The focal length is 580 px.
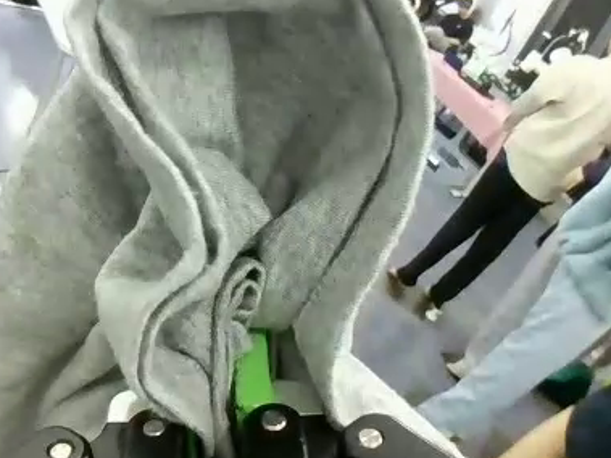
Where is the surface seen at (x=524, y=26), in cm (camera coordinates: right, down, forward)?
(224.8, -199.4, 541.3)

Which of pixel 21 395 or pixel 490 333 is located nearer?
pixel 21 395

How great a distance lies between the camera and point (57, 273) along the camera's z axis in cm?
13.2

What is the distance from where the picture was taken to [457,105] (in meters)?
4.357

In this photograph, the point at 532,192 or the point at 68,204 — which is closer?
the point at 68,204

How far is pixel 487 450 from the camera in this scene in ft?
7.333

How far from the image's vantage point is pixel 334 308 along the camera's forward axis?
12.7 centimetres

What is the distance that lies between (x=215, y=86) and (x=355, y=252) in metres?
0.046

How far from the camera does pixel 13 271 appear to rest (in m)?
0.131

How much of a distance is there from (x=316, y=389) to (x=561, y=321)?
1.712m

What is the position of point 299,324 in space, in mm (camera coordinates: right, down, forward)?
(-1, 21, 130)

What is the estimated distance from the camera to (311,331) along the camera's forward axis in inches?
5.07

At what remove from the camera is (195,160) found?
0.115m

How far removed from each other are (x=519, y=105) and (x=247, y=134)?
2.740m

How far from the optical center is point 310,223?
123 mm

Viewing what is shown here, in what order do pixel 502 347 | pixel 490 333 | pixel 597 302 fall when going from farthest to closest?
pixel 490 333 → pixel 502 347 → pixel 597 302

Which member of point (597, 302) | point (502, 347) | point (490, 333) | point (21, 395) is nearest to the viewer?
point (21, 395)

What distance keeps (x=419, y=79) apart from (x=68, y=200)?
0.268ft

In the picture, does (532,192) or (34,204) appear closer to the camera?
(34,204)

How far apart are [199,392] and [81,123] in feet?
0.209

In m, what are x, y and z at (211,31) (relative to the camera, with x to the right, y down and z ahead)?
(-0.019, -0.041, 0.115)

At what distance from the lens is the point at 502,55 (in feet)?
18.386
